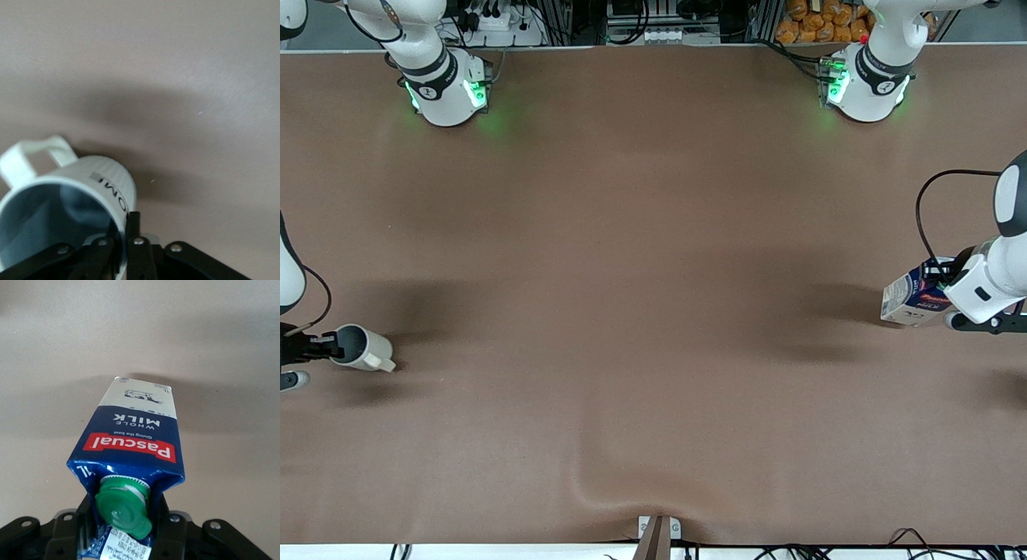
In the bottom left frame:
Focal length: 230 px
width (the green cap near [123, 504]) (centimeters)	2.8
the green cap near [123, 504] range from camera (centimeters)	11.4
